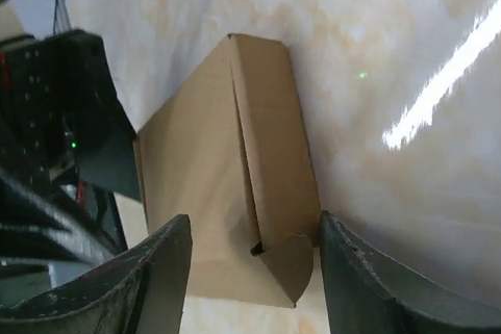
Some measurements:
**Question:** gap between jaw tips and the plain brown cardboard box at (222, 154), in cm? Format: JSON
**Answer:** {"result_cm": 2.9}

